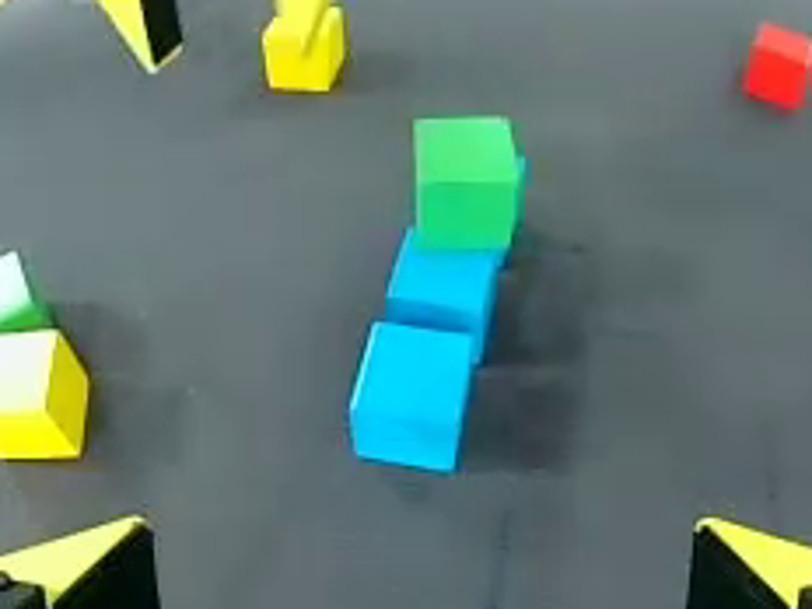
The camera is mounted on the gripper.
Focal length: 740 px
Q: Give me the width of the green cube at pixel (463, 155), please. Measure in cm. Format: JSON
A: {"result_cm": 2.9}
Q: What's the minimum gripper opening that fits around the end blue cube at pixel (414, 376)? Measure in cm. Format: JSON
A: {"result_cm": 3.0}
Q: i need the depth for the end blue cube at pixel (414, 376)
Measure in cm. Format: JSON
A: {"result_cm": 20.1}
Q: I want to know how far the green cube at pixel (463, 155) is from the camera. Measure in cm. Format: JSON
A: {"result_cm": 21.9}
